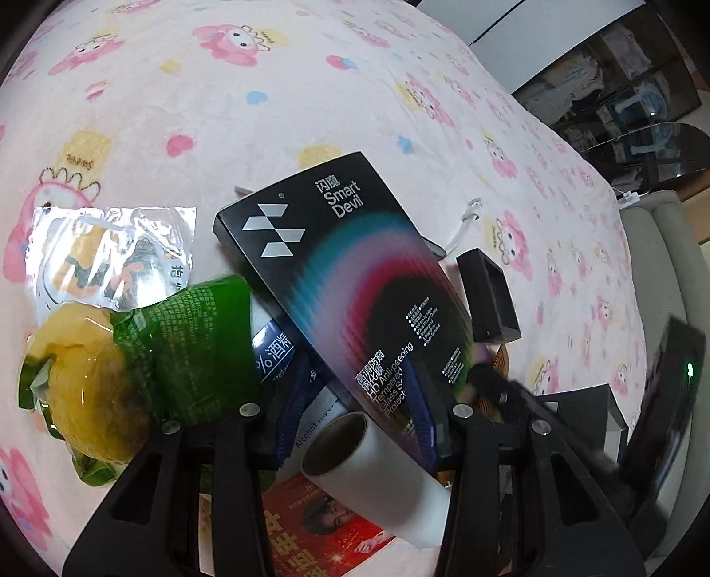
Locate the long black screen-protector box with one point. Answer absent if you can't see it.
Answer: x=351, y=275
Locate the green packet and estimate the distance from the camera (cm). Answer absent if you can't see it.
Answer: x=195, y=342, 9.1 centimeters
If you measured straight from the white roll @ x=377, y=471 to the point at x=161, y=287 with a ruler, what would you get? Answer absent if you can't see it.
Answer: roughly 12.8 centimeters
